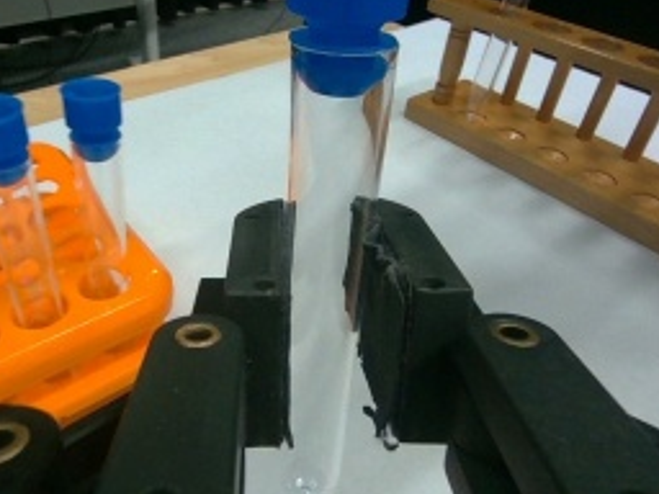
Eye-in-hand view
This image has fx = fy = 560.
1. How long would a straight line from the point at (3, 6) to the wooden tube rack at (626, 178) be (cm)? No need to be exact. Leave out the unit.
163
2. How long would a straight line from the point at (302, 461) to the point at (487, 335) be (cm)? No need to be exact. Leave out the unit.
5
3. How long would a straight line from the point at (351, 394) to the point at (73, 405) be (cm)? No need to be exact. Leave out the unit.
10
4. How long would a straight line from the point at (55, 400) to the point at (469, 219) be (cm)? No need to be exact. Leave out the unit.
23
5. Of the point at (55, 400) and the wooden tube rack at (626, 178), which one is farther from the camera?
wooden tube rack at (626, 178)
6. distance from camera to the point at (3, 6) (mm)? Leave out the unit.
1413
